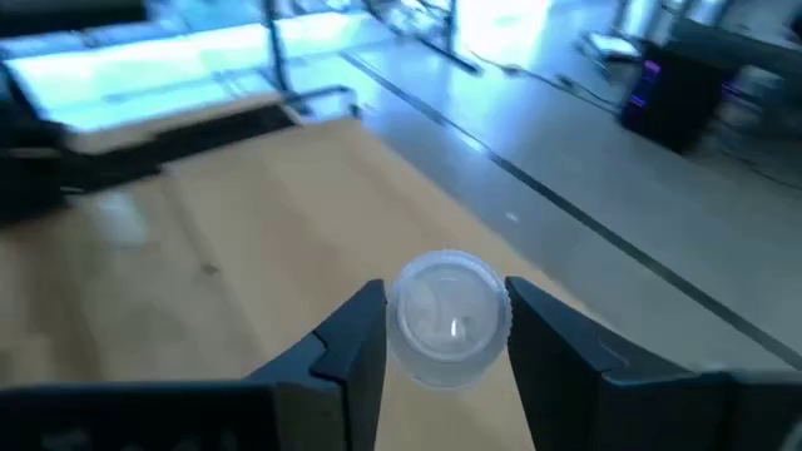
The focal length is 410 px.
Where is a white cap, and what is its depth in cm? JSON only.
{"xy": [449, 313], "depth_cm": 9.7}
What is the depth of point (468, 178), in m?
2.03
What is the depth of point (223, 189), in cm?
35.3
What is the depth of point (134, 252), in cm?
48.4
